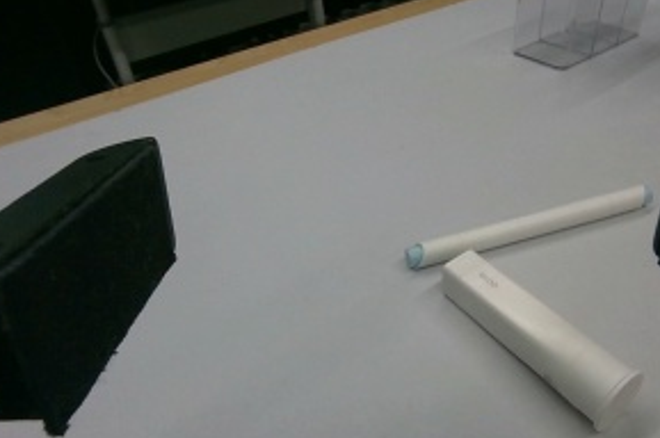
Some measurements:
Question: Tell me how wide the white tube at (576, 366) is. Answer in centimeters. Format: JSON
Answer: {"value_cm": 2.4}

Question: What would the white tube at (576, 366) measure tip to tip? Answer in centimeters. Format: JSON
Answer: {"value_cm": 8.8}

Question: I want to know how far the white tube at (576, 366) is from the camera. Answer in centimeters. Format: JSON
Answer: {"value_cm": 18.7}

